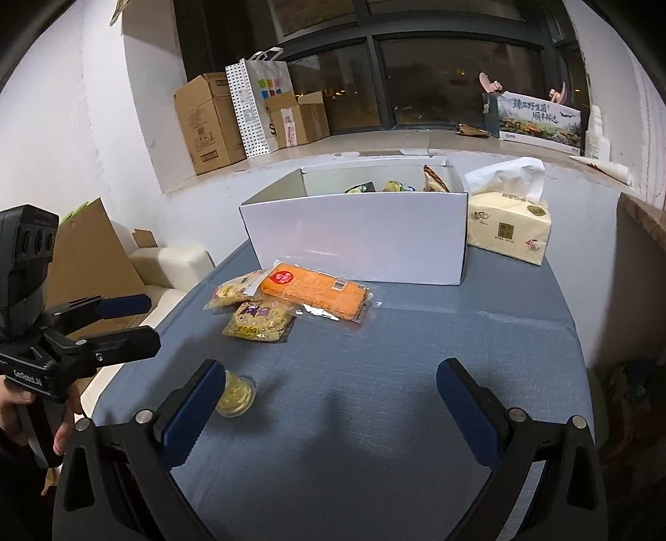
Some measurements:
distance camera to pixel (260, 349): 27 centimetres
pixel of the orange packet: (316, 294)
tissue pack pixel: (508, 229)
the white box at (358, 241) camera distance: 30 centimetres
